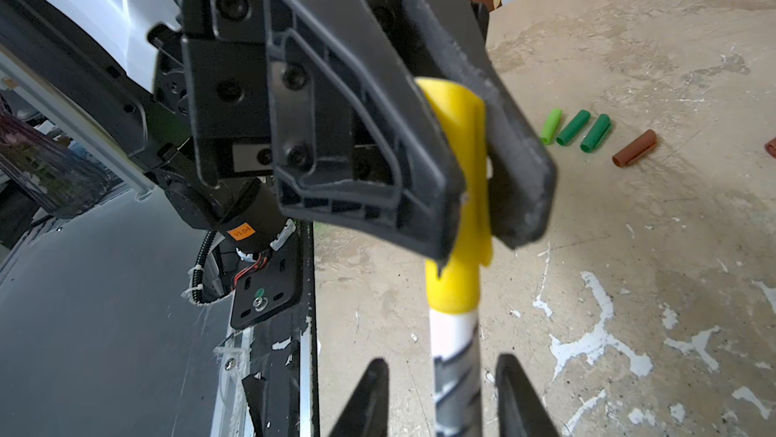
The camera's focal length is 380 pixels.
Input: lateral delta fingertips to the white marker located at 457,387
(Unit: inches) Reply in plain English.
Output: I'd say 0.2 inches right.
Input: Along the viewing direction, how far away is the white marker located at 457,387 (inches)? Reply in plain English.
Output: 3.5 inches.
